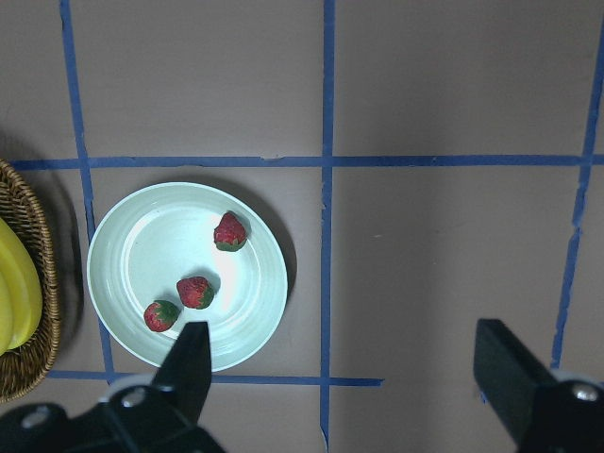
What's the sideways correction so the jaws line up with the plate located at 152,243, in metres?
Looks like 0.173 metres to the left.
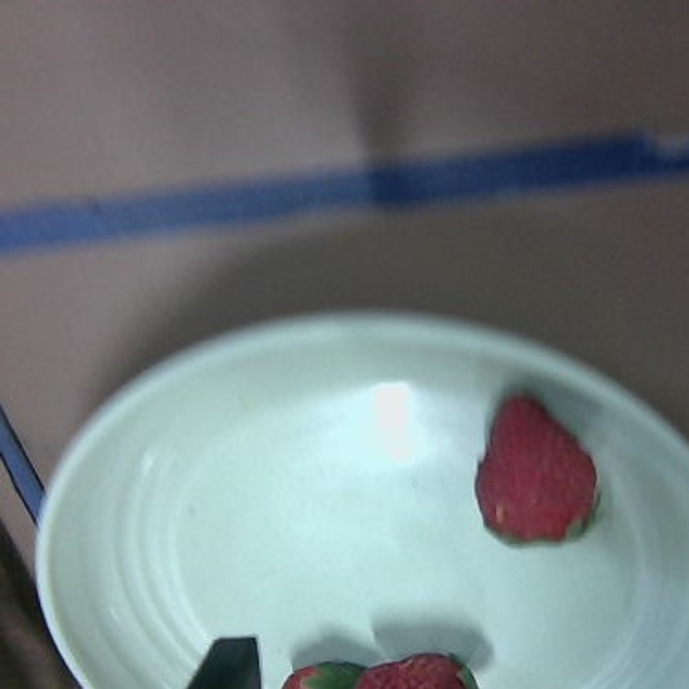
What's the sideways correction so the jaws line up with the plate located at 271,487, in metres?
Looks like 0.062 metres to the left.
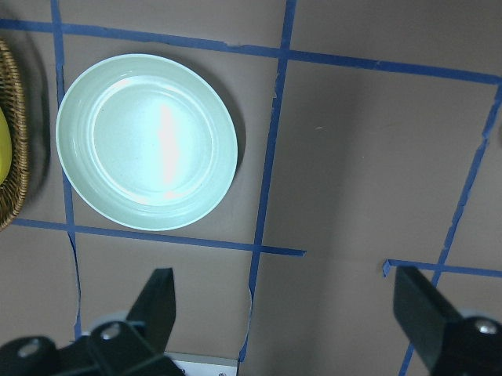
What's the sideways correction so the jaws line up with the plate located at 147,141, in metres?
Looks like 0.141 metres to the left.
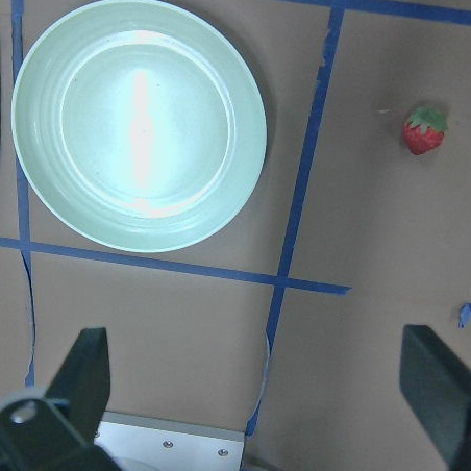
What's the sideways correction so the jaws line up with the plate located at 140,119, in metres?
Looks like 0.079 metres to the left.
